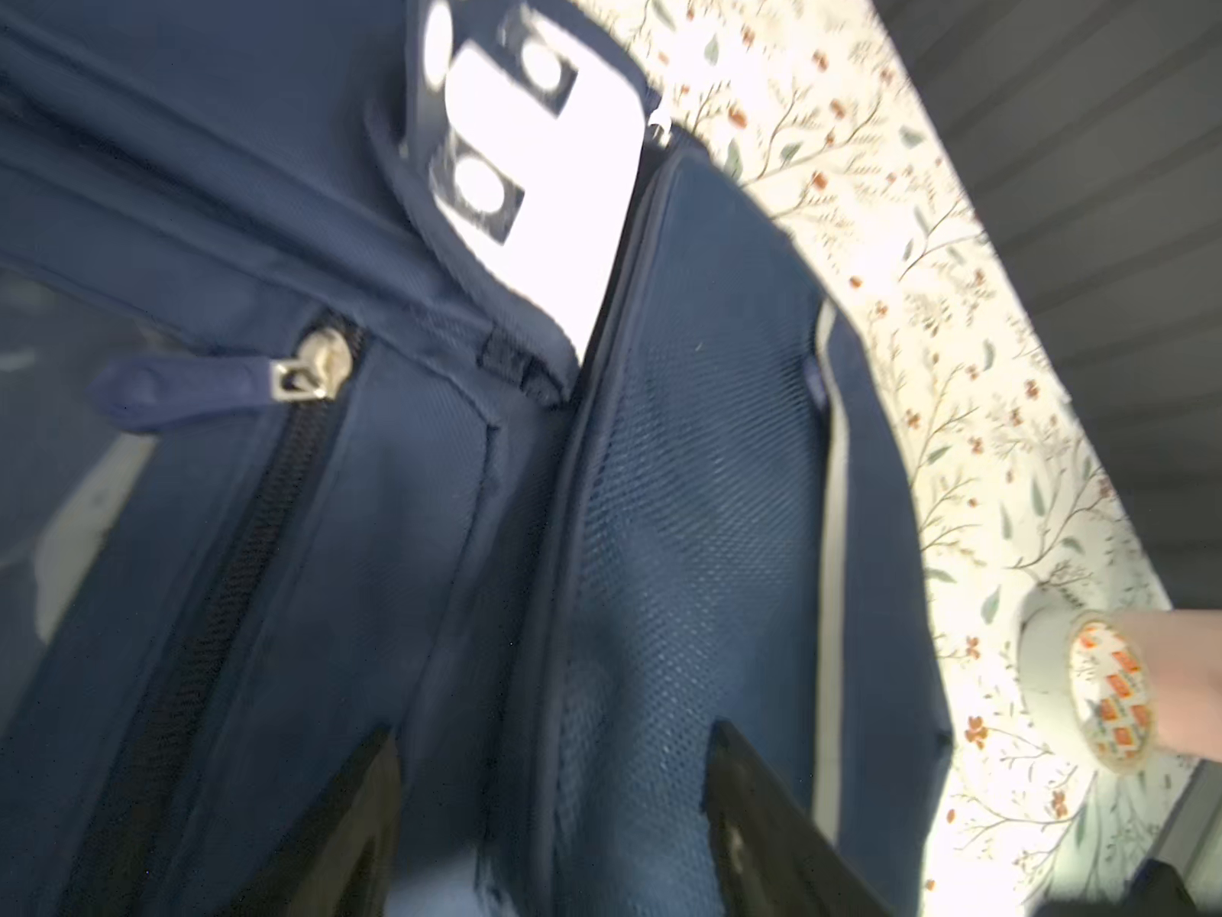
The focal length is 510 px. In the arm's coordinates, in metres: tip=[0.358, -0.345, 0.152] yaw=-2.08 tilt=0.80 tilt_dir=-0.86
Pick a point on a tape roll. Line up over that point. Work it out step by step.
Tape roll: at (1079, 666)
Going straight down, the gripper lands at: (534, 748)
Offset right in the image ≈ 0.410 m
Offset up in the image ≈ -0.010 m, after correcting for the viewing angle (in raw pixels, the point is above the landing spot)
Image right, in the arm's axes = (cos(yaw), sin(yaw)) = (cos(-2.08), sin(-2.08)) = (-0.487, -0.873)
Image up, in the arm's axes = (-sin(yaw), cos(yaw)) = (0.873, -0.487)
Move = offset right · image right + offset up · image up = 0.410 · (-0.487, -0.873) + (-0.010) · (0.873, -0.487) = (-0.208, -0.353) m
Goal = tip + move = (0.358, -0.345) + (-0.208, -0.353) = (0.150, -0.698) m
Distance to move = √((-0.208)² + (-0.353)²) = 0.410 m
Lined up before the move (within 0.02 m)? 0.410 ≥ 0.02, so no
